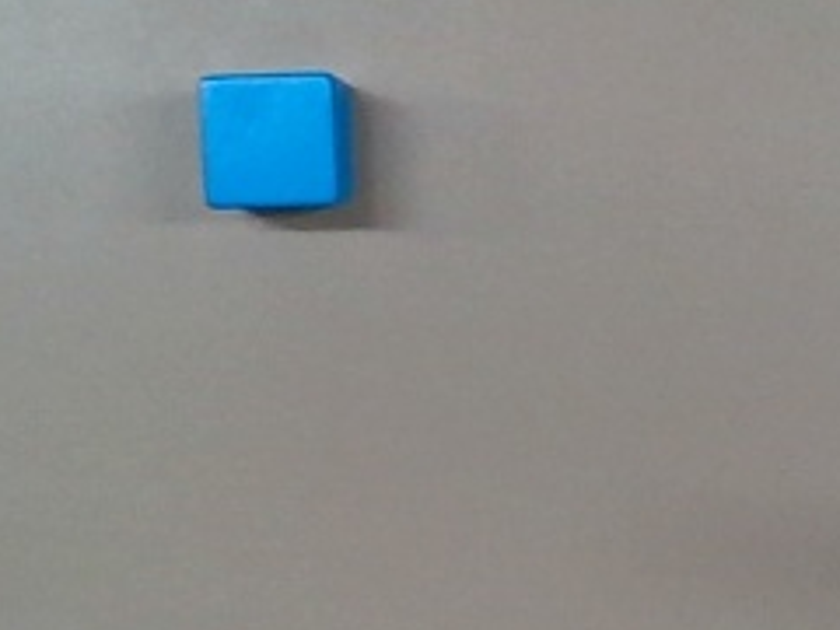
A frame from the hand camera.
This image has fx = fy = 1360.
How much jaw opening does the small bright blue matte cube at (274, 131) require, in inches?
2.2 inches
